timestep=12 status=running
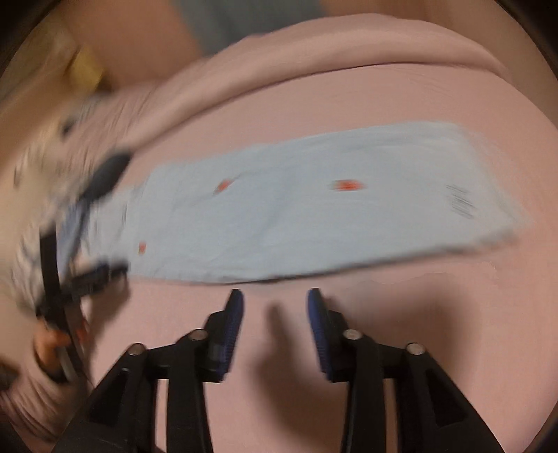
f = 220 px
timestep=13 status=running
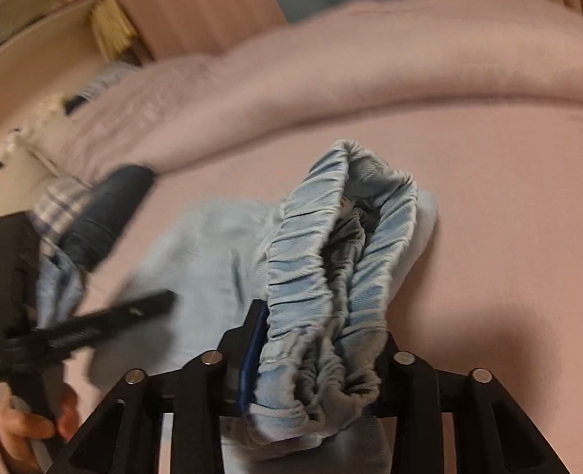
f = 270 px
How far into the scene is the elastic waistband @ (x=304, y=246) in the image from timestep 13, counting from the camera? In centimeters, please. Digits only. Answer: 9.2
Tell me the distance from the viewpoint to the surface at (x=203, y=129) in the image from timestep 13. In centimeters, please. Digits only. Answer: 37.9
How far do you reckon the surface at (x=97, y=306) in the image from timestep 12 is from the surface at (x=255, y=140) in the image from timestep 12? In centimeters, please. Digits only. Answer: 45.3
